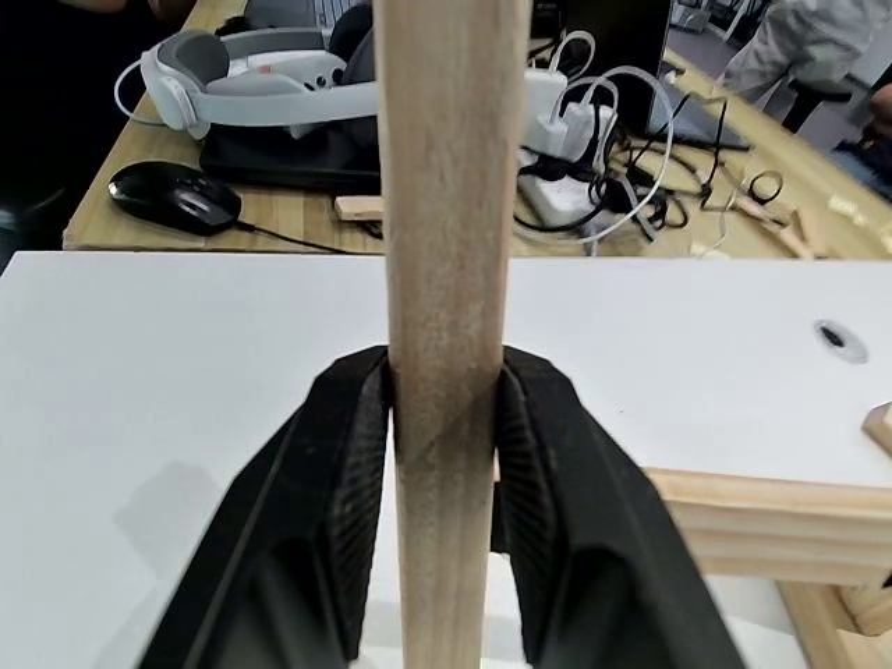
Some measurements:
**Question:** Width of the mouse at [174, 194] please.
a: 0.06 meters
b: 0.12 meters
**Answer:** a

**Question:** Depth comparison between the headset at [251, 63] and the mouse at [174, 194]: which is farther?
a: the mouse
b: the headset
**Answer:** b

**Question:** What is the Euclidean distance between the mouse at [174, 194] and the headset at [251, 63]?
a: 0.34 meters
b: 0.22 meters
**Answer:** b

